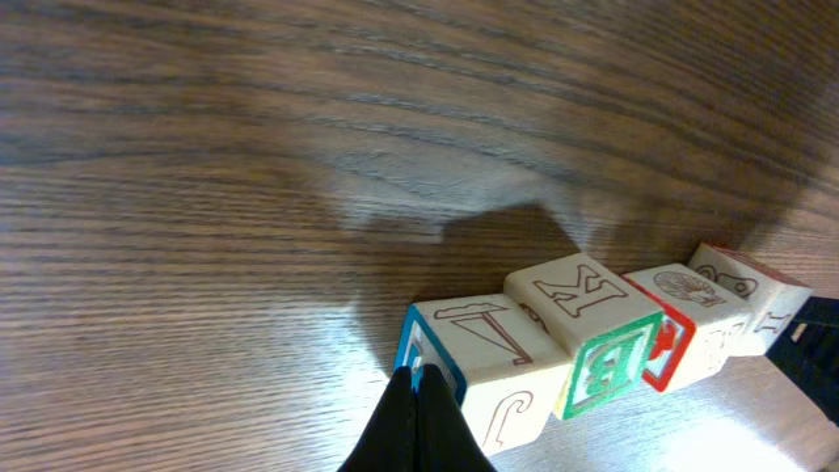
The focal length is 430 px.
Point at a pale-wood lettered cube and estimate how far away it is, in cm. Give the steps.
Position in the image: (469, 334)
Opposite edges: (420, 303), (546, 420)
Size in pixels = √((546 - 420)² + (420 - 303)²) = 172 px
Real size ≈ 4.2 cm
Depth = focal length × real size / size in pixels = 430 × 4.2 / 172 = 10.5 cm
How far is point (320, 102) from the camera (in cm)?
7.9
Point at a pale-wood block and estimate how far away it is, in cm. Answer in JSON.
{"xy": [705, 312], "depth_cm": 13.0}
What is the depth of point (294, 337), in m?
0.101
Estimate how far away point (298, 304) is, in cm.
9.7
